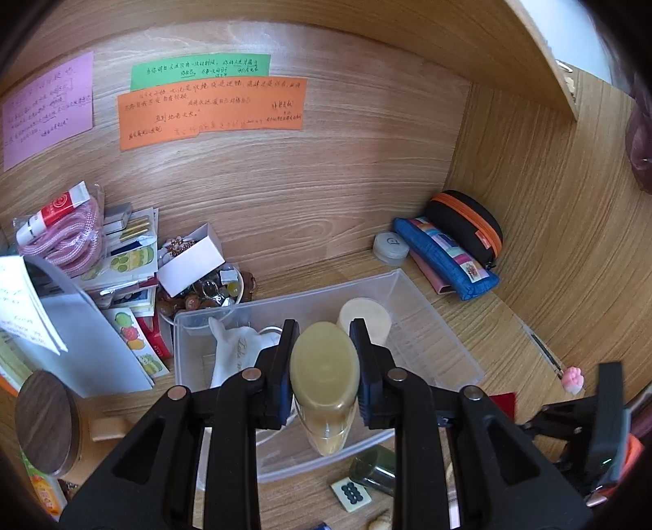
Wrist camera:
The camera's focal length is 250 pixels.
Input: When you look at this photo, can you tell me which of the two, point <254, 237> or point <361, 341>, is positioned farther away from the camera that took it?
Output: point <254, 237>
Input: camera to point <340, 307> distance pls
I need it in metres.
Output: 0.282 meters
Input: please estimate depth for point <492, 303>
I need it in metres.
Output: 0.379 meters
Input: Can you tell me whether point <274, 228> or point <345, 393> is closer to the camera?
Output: point <345, 393>
